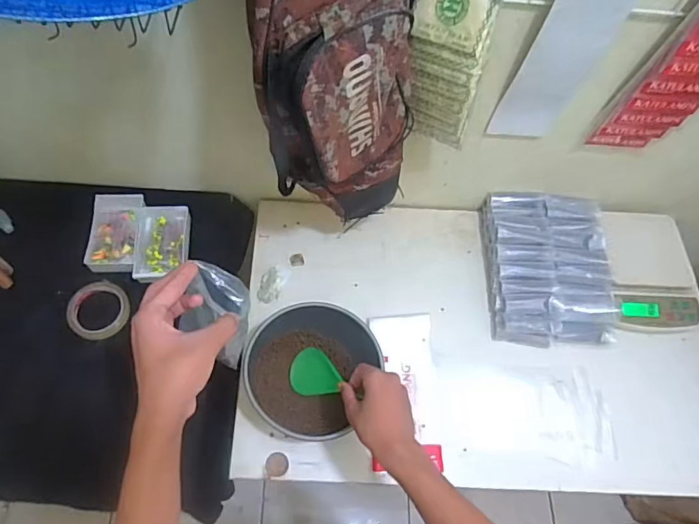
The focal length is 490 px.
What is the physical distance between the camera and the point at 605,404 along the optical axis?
823 millimetres

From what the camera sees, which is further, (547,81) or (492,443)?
(492,443)

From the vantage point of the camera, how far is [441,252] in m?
0.930

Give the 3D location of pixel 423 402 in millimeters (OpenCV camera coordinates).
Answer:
(117, 224, 792)

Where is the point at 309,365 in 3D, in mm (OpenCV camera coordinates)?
(-61, 158, 748)

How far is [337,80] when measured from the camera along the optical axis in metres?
0.511

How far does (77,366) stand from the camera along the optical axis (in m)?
0.755

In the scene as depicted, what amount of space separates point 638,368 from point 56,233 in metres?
1.014

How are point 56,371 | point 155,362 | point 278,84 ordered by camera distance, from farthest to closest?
point 56,371
point 278,84
point 155,362

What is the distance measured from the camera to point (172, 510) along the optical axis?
1.319 feet

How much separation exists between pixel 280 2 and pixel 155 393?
364mm

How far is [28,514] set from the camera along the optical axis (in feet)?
3.971

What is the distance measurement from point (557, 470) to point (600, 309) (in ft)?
0.912

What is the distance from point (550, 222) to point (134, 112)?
2.430 feet

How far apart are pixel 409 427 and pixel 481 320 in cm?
33.8

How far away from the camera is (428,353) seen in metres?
0.830

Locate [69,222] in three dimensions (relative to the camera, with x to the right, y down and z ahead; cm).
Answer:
(-48.9, -7.0, 83.1)

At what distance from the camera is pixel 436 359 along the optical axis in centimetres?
82.6

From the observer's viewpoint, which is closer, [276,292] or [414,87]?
[414,87]

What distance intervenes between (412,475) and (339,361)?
0.945 feet

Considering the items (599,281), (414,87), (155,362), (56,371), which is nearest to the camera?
(155,362)

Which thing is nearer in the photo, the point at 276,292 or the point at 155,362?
the point at 155,362

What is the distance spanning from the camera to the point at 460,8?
560 millimetres
